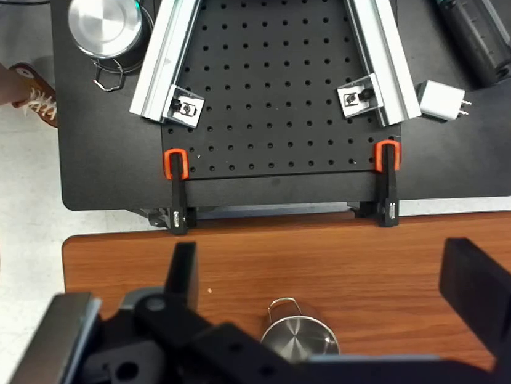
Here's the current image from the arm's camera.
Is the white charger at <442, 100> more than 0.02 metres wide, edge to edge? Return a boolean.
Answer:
true
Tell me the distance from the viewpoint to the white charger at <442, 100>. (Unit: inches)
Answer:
About 22.2 inches from the camera.
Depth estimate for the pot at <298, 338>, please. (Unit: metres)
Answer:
The camera is 0.572 metres from the pot at <298, 338>.
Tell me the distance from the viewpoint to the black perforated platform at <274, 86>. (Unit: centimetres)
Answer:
Somewhere near 57.9 centimetres.
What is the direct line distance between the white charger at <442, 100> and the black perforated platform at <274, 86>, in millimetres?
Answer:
210 millimetres
